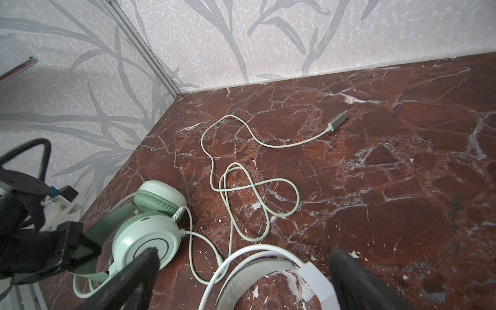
Bucketing x into two bins where bin 0 is the left half, which does the mint-green headphones at (x=150, y=229) fall in, column 0 or column 1? Answer: column 0
To touch the plug at (x=340, y=118) and then the mint-green headphones at (x=150, y=229), should the gripper travel to the right or left? Answer: left
Which of the gripper's sides, right or left, faces the plug at (x=340, y=118) from the wrist camera's view? Answer: right
